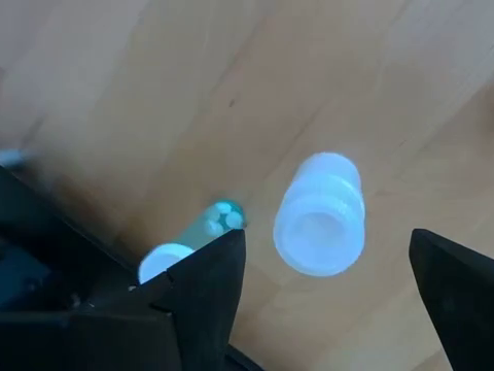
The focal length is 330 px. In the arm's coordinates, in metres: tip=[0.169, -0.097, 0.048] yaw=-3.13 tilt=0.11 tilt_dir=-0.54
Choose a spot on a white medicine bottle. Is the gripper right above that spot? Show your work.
White medicine bottle: pixel (317, 215)
Going straight down, the gripper lands at: (326, 241)
Gap right in the picture ≈ -0.003 m
Gap up in the picture ≈ 0.009 m
Picture right, in the arm's axes = (cos(yaw), sin(yaw)) = (cos(-3.13), sin(-3.13)) = (-1.000, -0.012)
Picture up, in the arm's axes = (-sin(yaw), cos(yaw)) = (0.012, -1.000)
Move = gap right · picture right + gap up · picture up = -0.003 · (-1.000, -0.012) + 0.009 · (0.012, -1.000) = (0.003, -0.009) m
Goal = tip + move = (0.169, -0.097) + (0.003, -0.009) = (0.172, -0.106) m
Distance to move = √(0.003² + (-0.009)²) = 0.009 m
Lined up (within 0.02 m)? 0.009 < 0.02, so yes
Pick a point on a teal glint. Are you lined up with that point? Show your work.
Teal glint: pixel (220, 217)
Going straight down, the gripper lands at: (326, 241)
Gap right in the picture ≈ -0.055 m
Gap up in the picture ≈ -0.014 m (measured parallel to the ground, though from here the point appears above the landing spot)
Picture right, in the arm's axes = (cos(yaw), sin(yaw)) = (cos(-3.13), sin(-3.13)) = (-1.000, -0.012)
Picture up, in the arm's axes = (-sin(yaw), cos(yaw)) = (0.012, -1.000)
Move = gap right · picture right + gap up · picture up = -0.055 · (-1.000, -0.012) + (-0.014) · (0.012, -1.000) = (0.055, 0.015) m
Goal = tip + move = (0.169, -0.097) + (0.055, 0.015) = (0.224, -0.082) m
Distance to move = √(0.055² + 0.015²) = 0.057 m
Lined up (within 0.02 m)? 0.057 ≥ 0.02, so no
